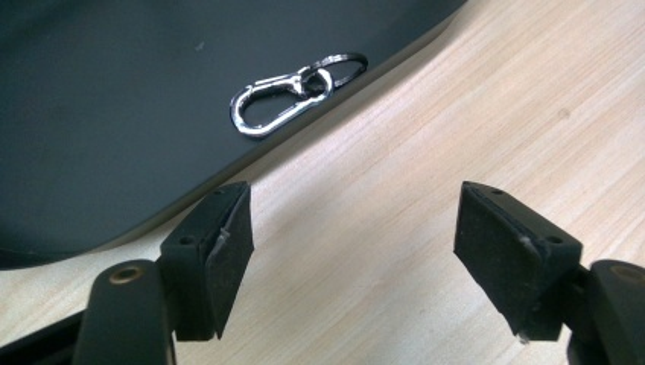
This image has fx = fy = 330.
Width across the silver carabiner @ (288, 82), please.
Around 2.0 centimeters.
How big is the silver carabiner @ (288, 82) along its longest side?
Around 4.8 centimeters.
